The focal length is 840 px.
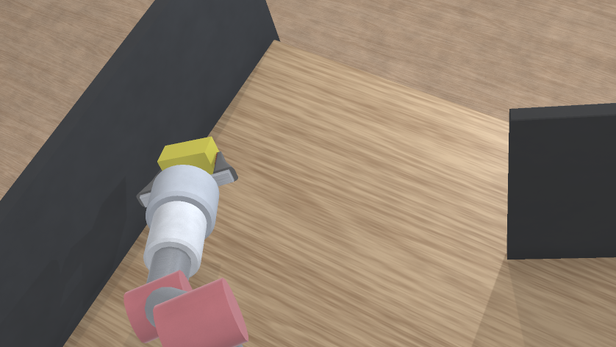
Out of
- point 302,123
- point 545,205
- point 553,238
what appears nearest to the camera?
point 545,205

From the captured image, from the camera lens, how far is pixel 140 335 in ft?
2.786

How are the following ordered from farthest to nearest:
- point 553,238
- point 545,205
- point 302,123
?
point 302,123 > point 553,238 > point 545,205

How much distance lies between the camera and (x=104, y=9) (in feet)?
8.564

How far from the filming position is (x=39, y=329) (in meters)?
1.075

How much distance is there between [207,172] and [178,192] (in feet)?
0.345

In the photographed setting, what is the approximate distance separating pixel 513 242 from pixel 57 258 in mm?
565

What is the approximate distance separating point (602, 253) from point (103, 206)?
63.4cm

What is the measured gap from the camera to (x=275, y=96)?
1.271m

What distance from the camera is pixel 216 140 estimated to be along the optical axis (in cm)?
125.2

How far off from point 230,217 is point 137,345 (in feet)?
0.702

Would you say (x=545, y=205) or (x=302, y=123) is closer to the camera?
(x=545, y=205)

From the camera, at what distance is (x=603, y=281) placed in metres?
1.034

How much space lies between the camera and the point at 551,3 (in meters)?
2.291

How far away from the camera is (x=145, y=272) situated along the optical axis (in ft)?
3.821

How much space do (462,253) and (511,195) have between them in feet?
0.618

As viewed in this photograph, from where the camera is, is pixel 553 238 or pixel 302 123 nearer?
pixel 553 238

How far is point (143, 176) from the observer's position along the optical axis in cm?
115.2

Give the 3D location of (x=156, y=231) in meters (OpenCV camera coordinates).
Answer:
(-0.167, 0.064, 0.928)

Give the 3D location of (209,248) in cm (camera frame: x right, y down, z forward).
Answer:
(-13.6, 10.3, 116.4)

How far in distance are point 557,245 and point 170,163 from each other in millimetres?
490

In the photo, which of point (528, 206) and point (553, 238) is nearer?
point (528, 206)

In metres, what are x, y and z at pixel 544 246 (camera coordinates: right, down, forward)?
(0.288, 0.089, 1.028)
